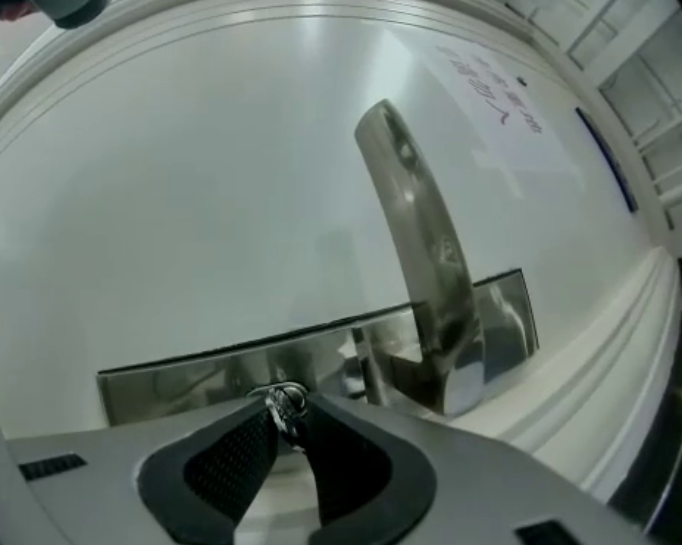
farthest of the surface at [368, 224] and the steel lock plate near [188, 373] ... The surface at [368, 224].
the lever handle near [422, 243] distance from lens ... 8.0 centimeters.
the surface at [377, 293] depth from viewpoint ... 13.8 centimeters.
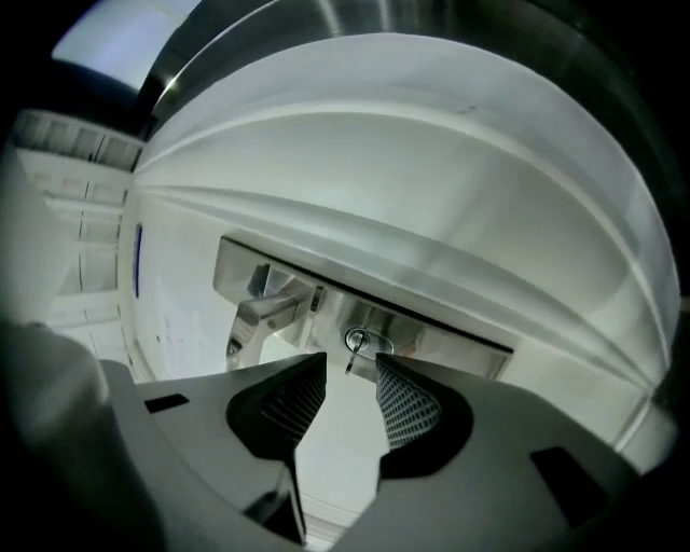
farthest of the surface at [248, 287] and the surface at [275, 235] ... The surface at [248, 287].
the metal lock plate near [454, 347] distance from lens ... 10.3 centimeters.
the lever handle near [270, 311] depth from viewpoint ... 9.9 centimeters.
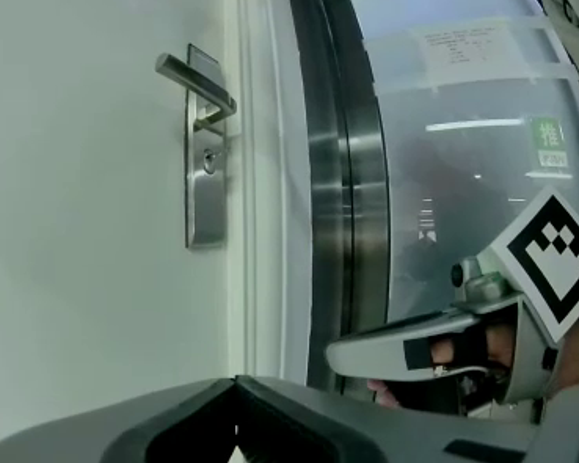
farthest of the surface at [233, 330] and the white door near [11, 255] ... The surface at [233, 330].
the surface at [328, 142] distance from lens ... 65.2 centimeters.
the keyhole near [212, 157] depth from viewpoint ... 32.5 centimeters.
